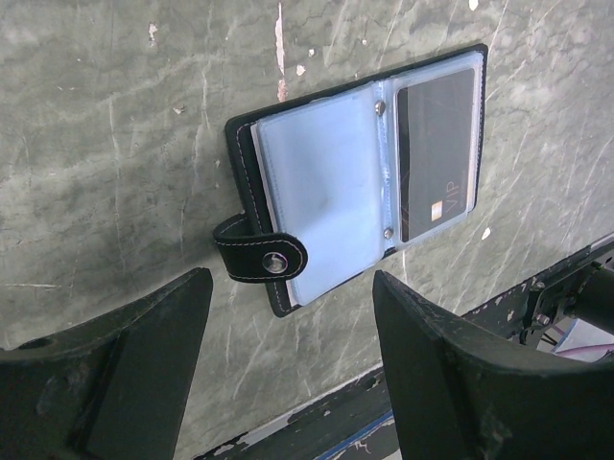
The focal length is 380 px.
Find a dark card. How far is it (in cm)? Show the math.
Location: (436, 153)
Opposite edges: (436, 79), (436, 226)
Apparent size = 226 - 79 = 147 px
Actual size ≈ 8.4 cm
Distance = focal length * actual size / apparent size = 380 * 8.4 / 147 = 21.7 cm
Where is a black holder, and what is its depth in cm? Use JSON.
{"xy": [245, 144], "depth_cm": 14.7}
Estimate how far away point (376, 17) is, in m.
0.17
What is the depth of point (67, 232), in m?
0.13
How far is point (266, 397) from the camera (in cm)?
21.9
